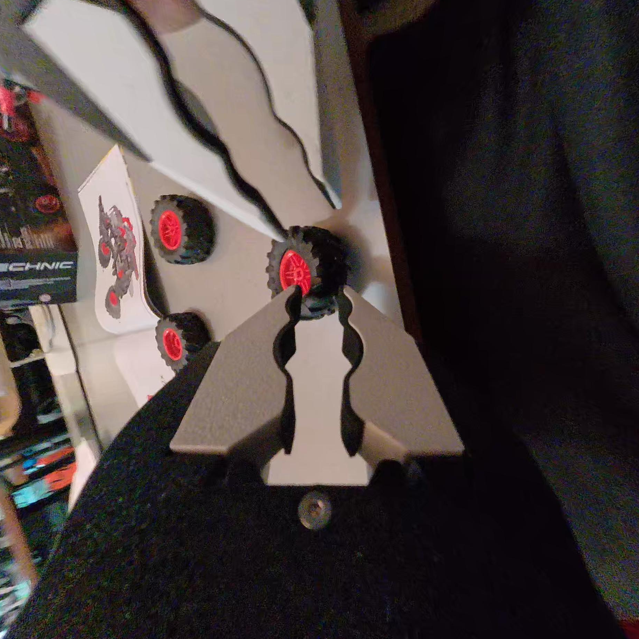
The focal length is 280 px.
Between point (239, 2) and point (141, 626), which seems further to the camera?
point (239, 2)

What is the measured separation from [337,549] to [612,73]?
190mm

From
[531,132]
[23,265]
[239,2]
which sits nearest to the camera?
[239,2]

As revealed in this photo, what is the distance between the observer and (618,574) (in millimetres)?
187

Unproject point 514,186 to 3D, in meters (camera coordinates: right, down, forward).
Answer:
(0.112, -0.076, 0.160)

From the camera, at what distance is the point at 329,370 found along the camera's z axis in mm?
199

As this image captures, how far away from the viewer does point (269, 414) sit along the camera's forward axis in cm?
7.2

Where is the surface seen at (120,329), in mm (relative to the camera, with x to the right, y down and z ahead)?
(-243, 12, 339)

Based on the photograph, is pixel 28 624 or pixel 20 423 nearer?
pixel 28 624

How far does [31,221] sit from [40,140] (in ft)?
0.392

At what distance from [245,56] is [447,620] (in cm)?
26.4

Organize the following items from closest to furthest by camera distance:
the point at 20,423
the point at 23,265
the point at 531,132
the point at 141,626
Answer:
the point at 141,626, the point at 531,132, the point at 23,265, the point at 20,423

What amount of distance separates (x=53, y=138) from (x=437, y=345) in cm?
51.7

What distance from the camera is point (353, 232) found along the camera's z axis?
16.7 cm

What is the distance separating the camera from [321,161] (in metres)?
0.114

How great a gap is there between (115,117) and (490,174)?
186 mm

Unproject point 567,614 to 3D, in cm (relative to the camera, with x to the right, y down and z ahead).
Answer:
(3.5, 4.2, 4.0)

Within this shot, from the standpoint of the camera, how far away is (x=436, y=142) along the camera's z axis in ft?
0.577

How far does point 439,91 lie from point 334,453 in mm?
253

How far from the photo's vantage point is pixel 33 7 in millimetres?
75

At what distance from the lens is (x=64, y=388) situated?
55.5 centimetres

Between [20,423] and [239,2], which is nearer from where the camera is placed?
[239,2]

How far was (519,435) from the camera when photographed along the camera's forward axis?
0.189 metres
